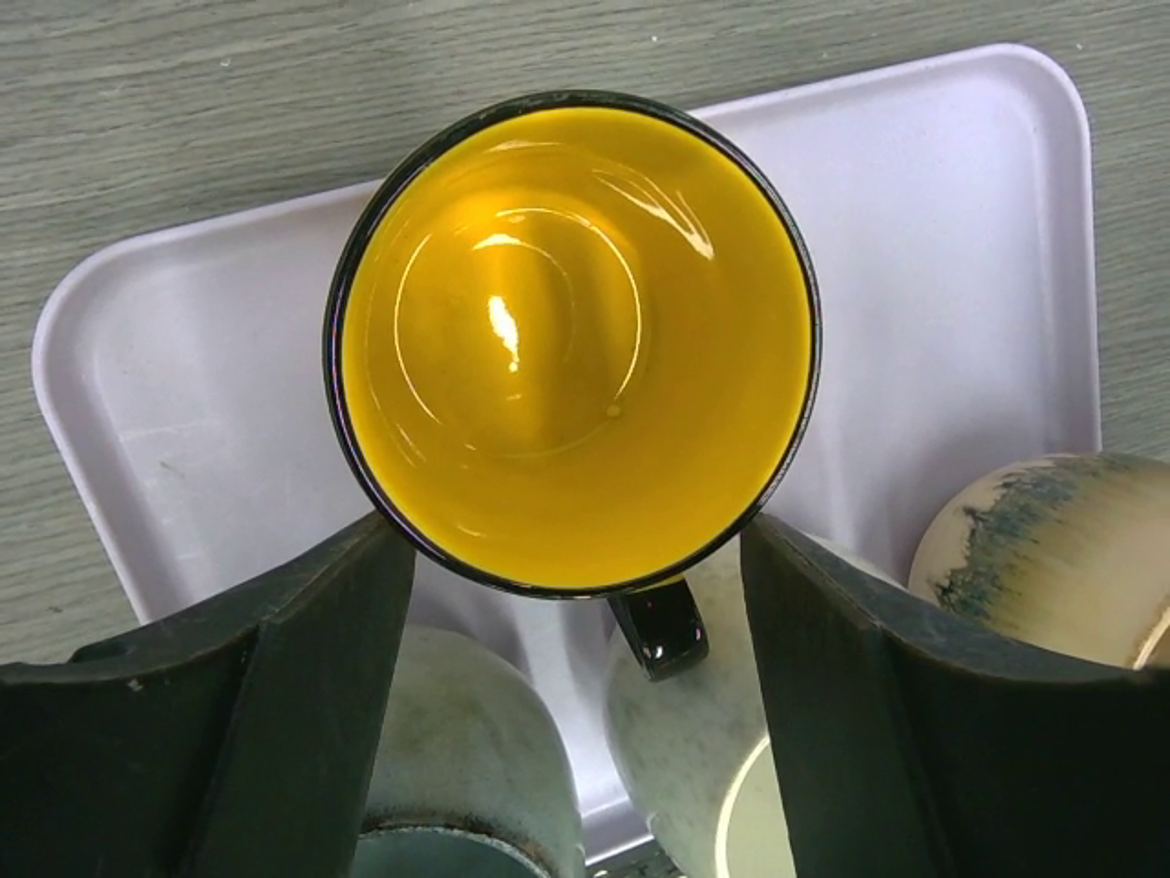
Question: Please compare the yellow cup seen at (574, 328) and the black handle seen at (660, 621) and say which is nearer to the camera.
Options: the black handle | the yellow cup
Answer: the black handle

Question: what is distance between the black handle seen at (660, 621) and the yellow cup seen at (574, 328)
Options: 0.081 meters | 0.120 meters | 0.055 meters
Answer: 0.081 meters

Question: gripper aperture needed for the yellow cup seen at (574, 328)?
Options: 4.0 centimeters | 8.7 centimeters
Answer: 8.7 centimeters

